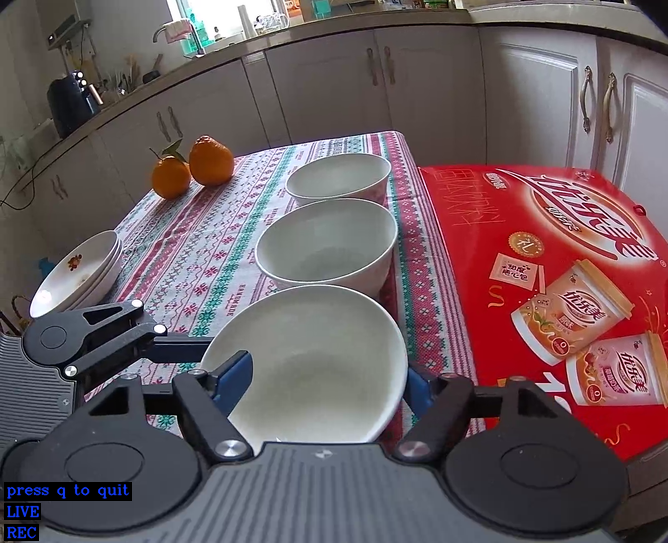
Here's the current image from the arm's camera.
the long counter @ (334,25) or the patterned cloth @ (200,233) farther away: The long counter.
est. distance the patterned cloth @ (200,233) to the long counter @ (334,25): 86.6 cm.
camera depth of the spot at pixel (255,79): 90.5 cm.
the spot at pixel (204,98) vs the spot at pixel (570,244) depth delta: 69.9 cm.
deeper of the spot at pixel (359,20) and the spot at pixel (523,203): The spot at pixel (359,20).
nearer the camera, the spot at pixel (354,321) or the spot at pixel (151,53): The spot at pixel (354,321).
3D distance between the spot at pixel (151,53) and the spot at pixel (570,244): 190.0 cm.
